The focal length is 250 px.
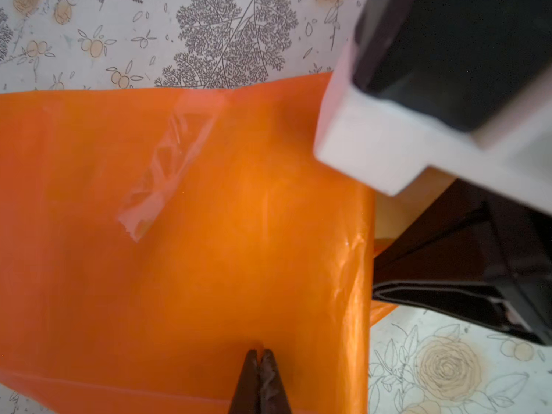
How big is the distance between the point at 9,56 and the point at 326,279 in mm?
303

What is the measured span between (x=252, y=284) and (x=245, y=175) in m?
0.043

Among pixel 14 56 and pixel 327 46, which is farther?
pixel 14 56

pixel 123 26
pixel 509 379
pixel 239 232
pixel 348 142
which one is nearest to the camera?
pixel 348 142

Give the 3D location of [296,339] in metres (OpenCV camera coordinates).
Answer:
(0.007, 0.046, 0.091)

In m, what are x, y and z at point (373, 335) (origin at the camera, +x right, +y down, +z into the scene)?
(0.062, 0.077, 0.158)

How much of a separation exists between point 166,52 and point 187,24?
0.024 m

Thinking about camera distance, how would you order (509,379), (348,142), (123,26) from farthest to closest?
1. (123,26)
2. (509,379)
3. (348,142)

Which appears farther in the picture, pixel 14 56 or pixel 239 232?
pixel 14 56

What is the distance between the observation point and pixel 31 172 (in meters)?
0.157

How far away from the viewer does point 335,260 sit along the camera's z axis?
0.094 meters

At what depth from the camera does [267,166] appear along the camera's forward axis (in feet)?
0.352

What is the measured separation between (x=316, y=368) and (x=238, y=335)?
3.2 centimetres

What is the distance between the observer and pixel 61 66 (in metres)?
0.195

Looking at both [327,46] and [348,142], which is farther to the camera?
[327,46]

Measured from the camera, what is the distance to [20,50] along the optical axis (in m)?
0.200

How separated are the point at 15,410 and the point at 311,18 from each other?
0.364m

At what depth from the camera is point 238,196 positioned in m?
0.107

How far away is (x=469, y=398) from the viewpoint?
152 mm

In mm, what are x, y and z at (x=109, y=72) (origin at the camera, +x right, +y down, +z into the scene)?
(-130, -97, 189)

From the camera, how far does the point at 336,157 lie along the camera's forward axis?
66 millimetres

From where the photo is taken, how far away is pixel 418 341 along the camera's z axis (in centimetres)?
15.6

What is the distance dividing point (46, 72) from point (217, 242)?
0.719 ft
